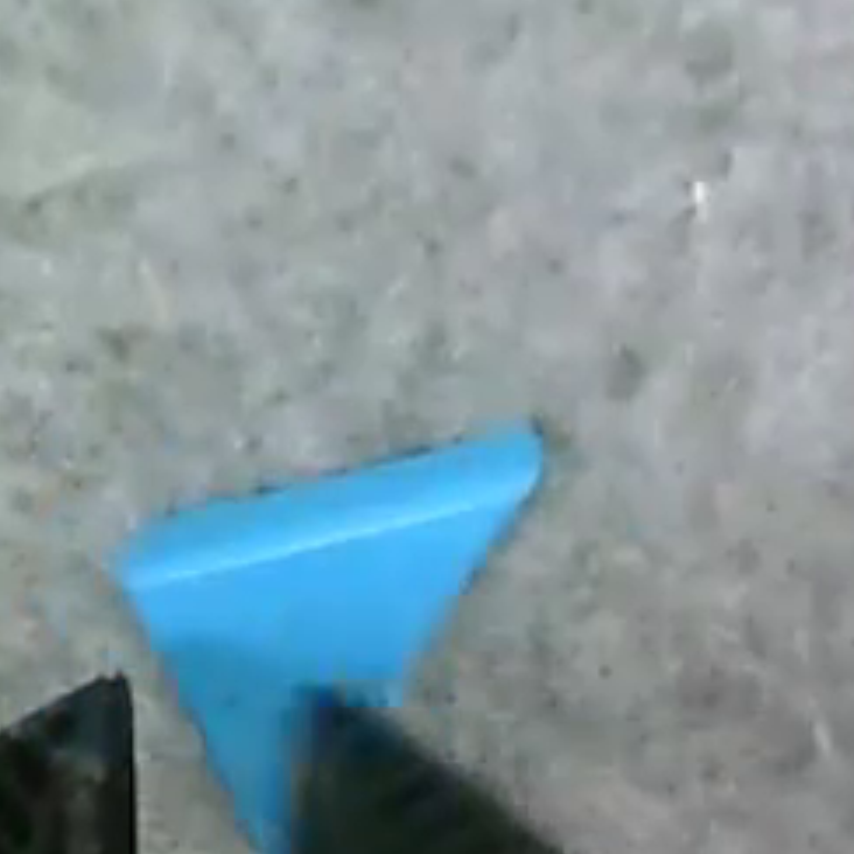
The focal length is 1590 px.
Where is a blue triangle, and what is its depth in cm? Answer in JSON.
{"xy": [327, 582], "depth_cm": 12.8}
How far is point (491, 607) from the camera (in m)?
0.136
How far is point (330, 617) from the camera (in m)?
0.130
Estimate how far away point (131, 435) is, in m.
0.130
